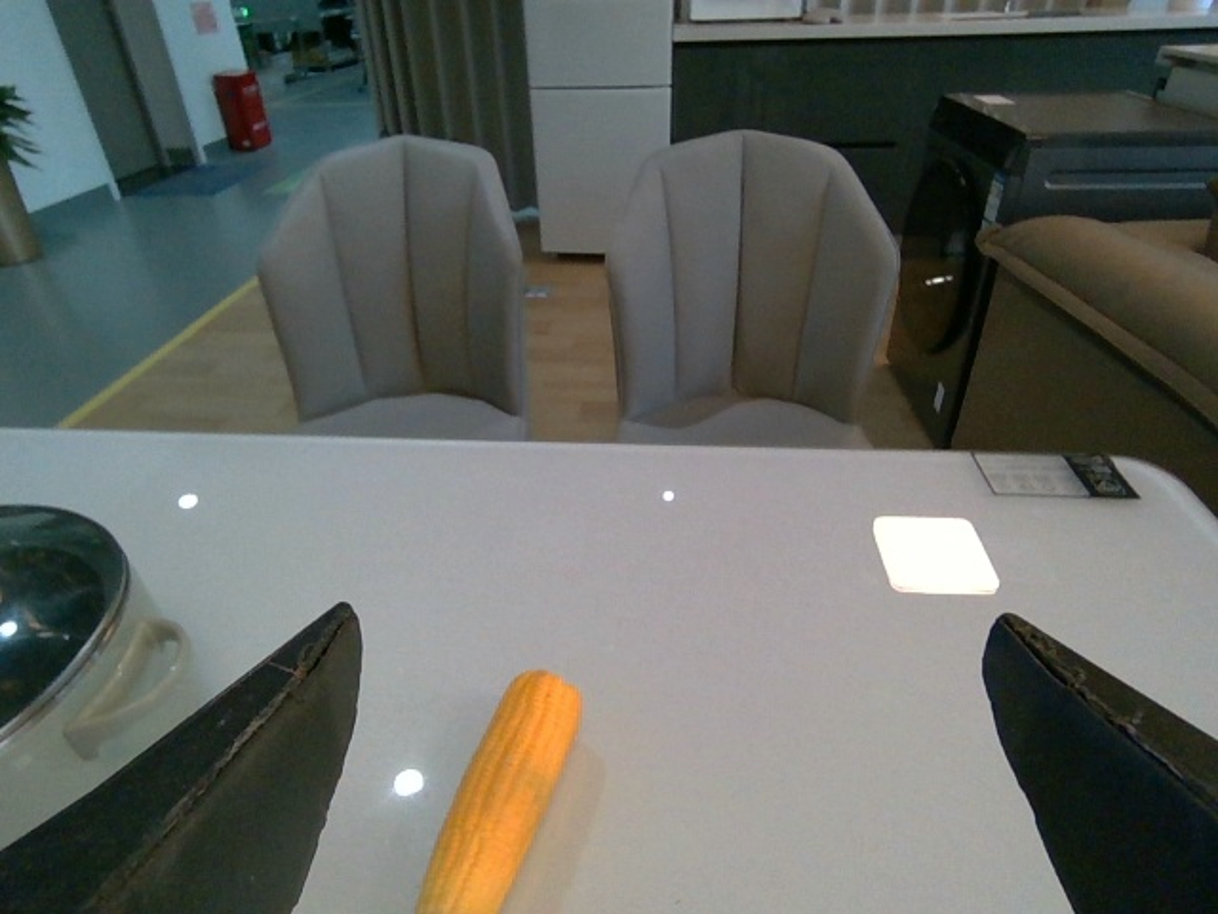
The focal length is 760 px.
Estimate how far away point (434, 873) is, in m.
0.379
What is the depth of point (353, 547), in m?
0.679
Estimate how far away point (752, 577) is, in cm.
64.0
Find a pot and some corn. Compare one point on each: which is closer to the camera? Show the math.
Pot: at (96, 665), depth ≈ 37.6 cm
Corn: at (518, 762), depth ≈ 42.3 cm
Compare the depths: 37.6 < 42.3
Answer: pot
